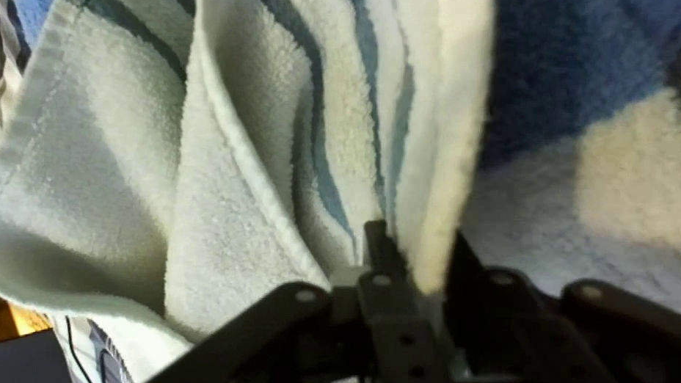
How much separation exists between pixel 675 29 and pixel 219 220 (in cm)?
13.5

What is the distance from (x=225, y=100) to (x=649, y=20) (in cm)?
11.0

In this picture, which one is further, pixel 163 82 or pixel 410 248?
pixel 163 82

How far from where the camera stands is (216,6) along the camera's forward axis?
15.7cm

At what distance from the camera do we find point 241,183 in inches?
6.62

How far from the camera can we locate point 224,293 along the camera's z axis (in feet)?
0.61

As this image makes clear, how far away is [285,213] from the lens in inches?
6.68

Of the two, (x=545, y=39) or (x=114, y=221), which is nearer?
(x=545, y=39)

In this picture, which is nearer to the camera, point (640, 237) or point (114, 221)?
point (640, 237)

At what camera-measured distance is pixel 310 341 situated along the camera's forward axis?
0.12 meters

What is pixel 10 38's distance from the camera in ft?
1.60

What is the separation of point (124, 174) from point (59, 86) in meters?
0.04

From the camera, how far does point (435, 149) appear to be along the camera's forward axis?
0.13 meters

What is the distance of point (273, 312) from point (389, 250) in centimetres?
4.5

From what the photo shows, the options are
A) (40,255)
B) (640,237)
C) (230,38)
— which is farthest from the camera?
(40,255)

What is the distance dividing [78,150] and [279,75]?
0.08 metres

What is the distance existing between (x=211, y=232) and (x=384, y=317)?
0.09 metres

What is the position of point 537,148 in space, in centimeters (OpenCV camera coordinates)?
(5.1, -1.1, 14.1)

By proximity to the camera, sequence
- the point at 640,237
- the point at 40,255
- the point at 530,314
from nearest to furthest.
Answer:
the point at 530,314 → the point at 640,237 → the point at 40,255

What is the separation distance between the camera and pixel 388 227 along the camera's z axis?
0.518 feet

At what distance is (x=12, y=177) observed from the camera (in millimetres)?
172

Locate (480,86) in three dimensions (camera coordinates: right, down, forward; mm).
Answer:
(32, -24, 123)

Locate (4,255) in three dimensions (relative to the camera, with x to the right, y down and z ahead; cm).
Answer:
(-11.9, 2.3, 18.6)
